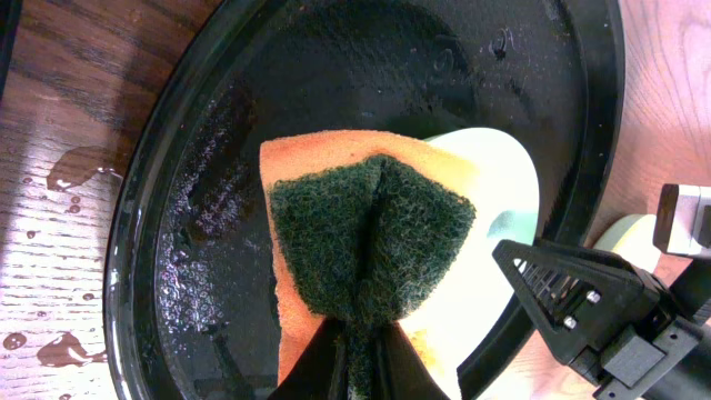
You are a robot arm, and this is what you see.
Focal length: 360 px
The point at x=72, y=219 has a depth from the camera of 0.120 m.
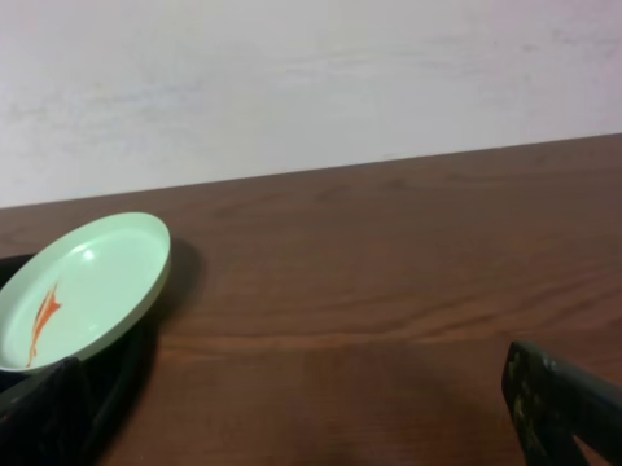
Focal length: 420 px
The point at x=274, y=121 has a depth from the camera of 0.573 m.
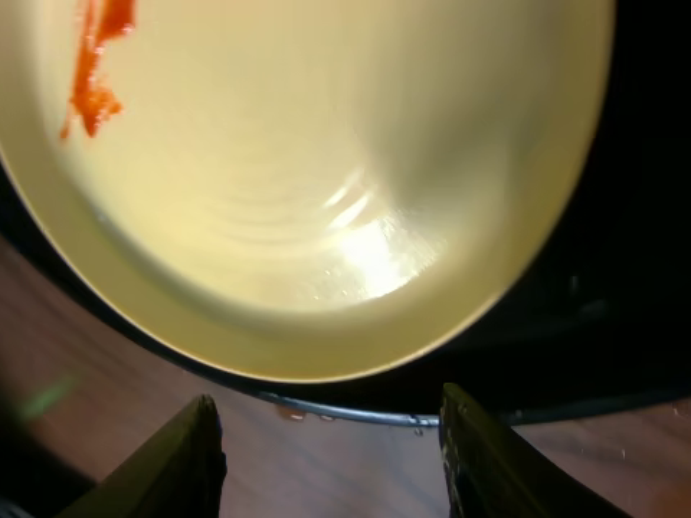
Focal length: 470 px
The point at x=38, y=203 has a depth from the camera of 0.162 m.
